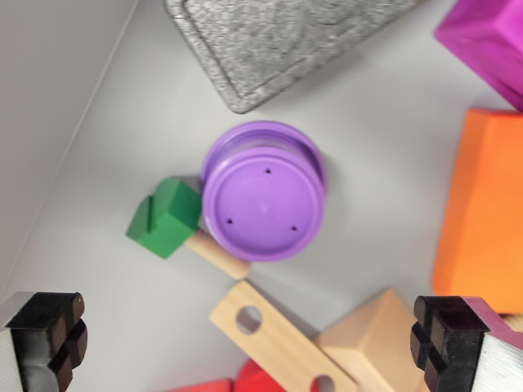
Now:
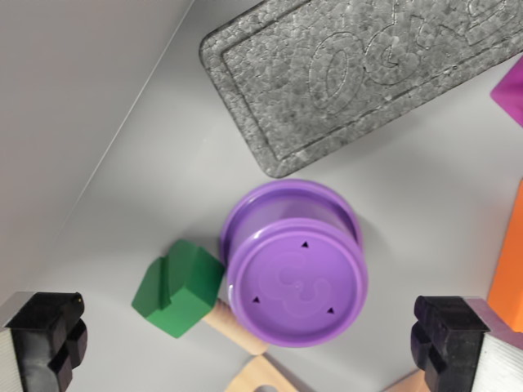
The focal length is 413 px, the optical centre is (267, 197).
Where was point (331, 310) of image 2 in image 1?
[294, 228]
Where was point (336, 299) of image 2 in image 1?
[297, 218]
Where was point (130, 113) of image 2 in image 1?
[112, 65]
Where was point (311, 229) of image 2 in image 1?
[272, 156]
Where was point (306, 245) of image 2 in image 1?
[268, 171]
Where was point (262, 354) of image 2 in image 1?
[244, 279]
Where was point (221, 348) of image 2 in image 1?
[208, 276]
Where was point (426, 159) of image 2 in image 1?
[379, 96]
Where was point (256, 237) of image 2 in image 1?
[224, 165]
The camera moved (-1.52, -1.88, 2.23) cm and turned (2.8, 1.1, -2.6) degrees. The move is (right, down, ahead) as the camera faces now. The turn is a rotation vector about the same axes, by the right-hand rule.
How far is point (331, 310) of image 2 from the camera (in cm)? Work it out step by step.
In image 1: (294, 228)
Lens distortion: small
Without the rotation = (294, 228) rotated by (-2.8, -1.1, 2.6) degrees = (284, 249)
Parallax in y = 249 - 310 = -61 px
Pixels from centre = 249 - 197 = 52 px
Depth = (focal length × move down - pixels from centre × move ahead) / parallax = (413 × (-1.88) - 52 × 2.23) / (-61) = (-776.44 - 115.96) / (-61) = -892.4 / (-61) = 14.6 cm
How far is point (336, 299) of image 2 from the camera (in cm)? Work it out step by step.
In image 1: (297, 218)
Lens distortion: small
Without the rotation = (297, 218) rotated by (-2.8, -1.1, 2.6) degrees = (288, 239)
Parallax in y = 239 - 299 = -60 px
Pixels from centre = 239 - 197 = 42 px
Depth = (focal length × move down - pixels from centre × move ahead) / parallax = (413 × (-1.88) - 42 × 2.23) / (-60) = (-776.44 - 93.66) / (-60) = -870.1 / (-60) = 14.5 cm
